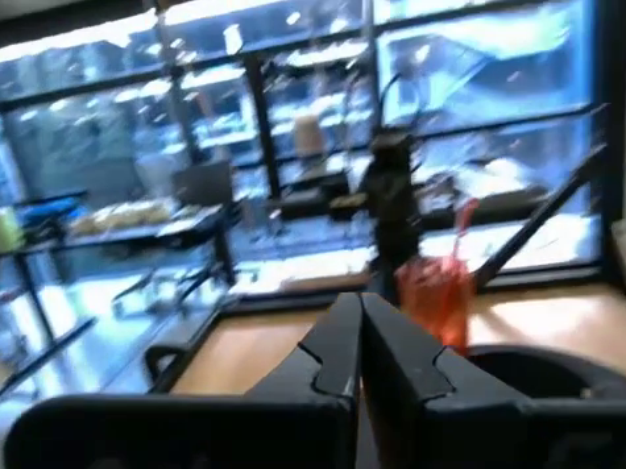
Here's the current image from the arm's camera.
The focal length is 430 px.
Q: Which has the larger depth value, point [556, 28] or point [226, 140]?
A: Point [226, 140]
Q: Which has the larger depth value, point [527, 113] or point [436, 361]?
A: Point [527, 113]
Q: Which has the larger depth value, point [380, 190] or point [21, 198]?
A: Point [21, 198]
